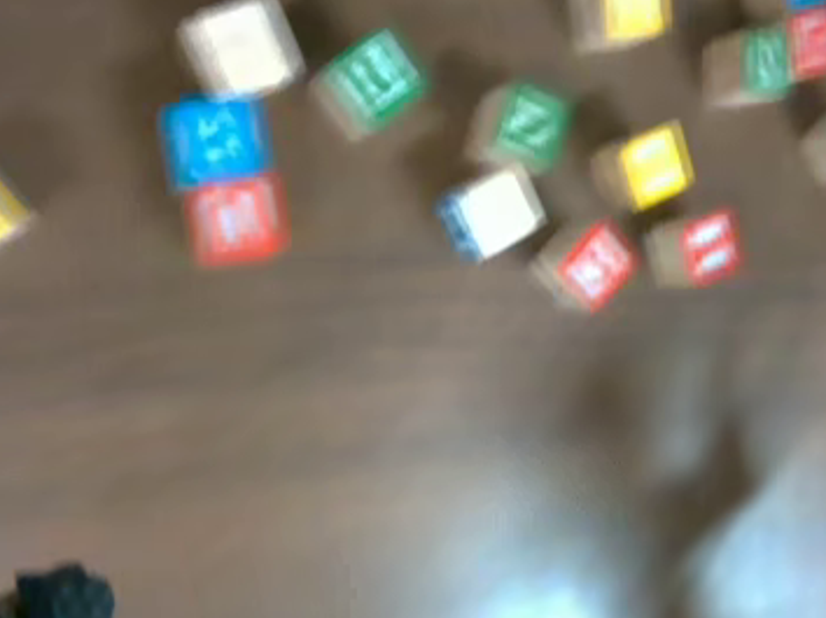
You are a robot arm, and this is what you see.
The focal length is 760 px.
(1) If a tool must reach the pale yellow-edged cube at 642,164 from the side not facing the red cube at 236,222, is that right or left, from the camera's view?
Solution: right
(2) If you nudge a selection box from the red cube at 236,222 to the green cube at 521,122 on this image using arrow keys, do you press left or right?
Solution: right
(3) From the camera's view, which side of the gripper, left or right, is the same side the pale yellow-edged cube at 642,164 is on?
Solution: right
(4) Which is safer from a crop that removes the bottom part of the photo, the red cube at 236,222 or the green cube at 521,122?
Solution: the green cube
